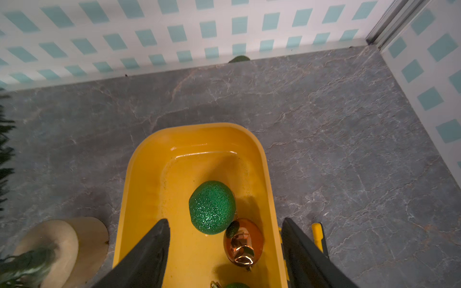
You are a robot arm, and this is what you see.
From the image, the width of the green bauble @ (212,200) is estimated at 2 in.
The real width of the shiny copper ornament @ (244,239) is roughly 2 in.
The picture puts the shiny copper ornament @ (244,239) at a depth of 7 in.
